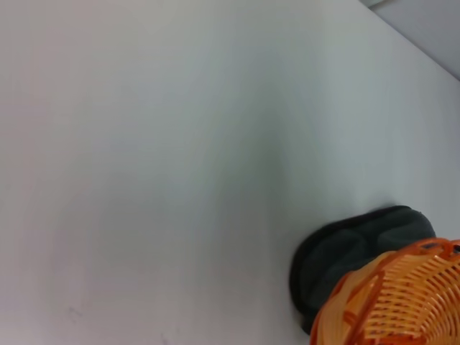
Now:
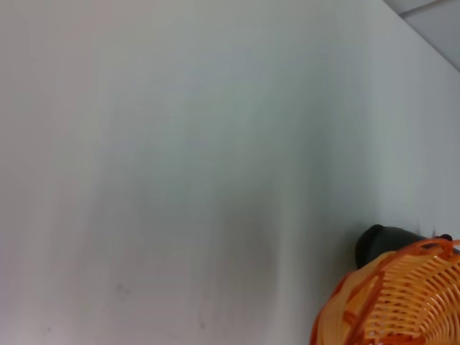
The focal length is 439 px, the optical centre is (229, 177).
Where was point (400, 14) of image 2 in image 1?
[369, 6]
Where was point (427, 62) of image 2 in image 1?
[401, 54]
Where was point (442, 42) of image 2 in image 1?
[416, 31]
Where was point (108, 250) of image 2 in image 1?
[64, 268]
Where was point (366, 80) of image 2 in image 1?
[336, 76]
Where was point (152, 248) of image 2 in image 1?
[112, 263]
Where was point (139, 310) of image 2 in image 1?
[101, 328]
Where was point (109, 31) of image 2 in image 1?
[56, 42]
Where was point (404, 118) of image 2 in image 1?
[378, 112]
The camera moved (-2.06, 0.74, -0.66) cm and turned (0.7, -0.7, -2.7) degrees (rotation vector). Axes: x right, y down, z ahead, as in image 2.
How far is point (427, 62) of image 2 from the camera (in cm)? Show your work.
In image 1: (401, 54)
Lens distortion: small
Corrected for the turn = (401, 54) rotated by (-0.7, 0.7, 2.7) degrees = (412, 68)
Disparity in x = 412 - 427 = -15 px
Pixels from centre = 412 - 229 = 183 px
Depth = (focal length · move right - pixels from centre · move ahead) / disparity = (439 · (-2.06) - 183 · (-0.66)) / (-15) = (-904.34 - (-120.78)) / (-15) = -783.56 / (-15) = 52.2 cm
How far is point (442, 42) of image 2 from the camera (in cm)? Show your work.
In image 1: (416, 31)
Lens distortion: small
Corrected for the turn = (416, 31) rotated by (-0.7, 0.7, 2.7) degrees = (428, 45)
Disparity in x = 428 - 442 = -14 px
Pixels from centre = 428 - 229 = 199 px
Depth = (focal length · move right - pixels from centre · move ahead) / disparity = (439 · (-2.06) - 199 · (-0.66)) / (-14) = (-904.34 - (-131.34)) / (-14) = -773 / (-14) = 55.2 cm
